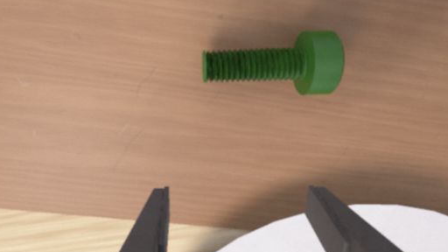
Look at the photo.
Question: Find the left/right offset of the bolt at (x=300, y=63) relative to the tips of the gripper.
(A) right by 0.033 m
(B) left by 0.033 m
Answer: (A)

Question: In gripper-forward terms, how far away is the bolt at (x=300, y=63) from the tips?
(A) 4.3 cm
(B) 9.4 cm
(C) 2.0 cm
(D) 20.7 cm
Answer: (A)

